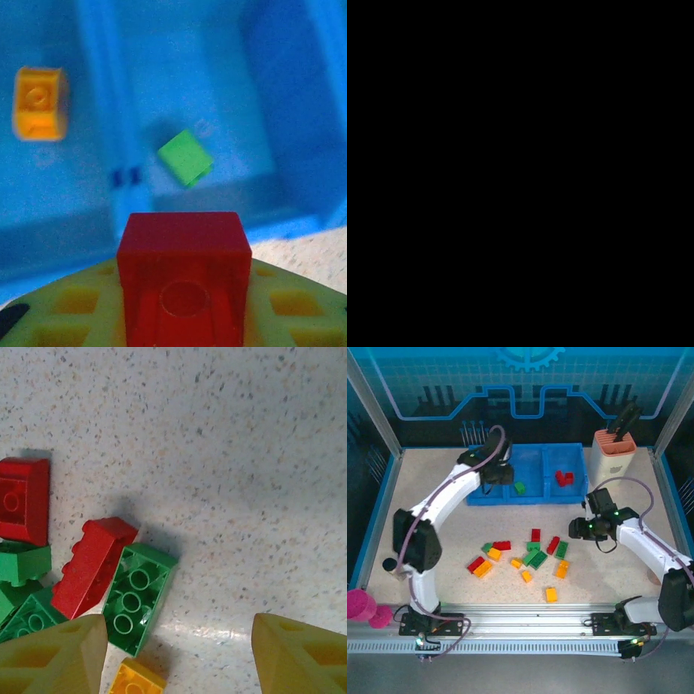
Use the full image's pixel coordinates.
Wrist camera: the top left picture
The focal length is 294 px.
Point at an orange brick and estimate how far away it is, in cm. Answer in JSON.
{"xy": [39, 104], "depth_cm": 23.4}
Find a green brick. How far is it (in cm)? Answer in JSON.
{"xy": [185, 158], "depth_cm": 25.1}
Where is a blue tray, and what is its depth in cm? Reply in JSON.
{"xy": [98, 92], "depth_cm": 17.4}
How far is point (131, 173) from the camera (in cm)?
16.9
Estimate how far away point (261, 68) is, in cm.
28.5
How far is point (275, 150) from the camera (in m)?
0.29
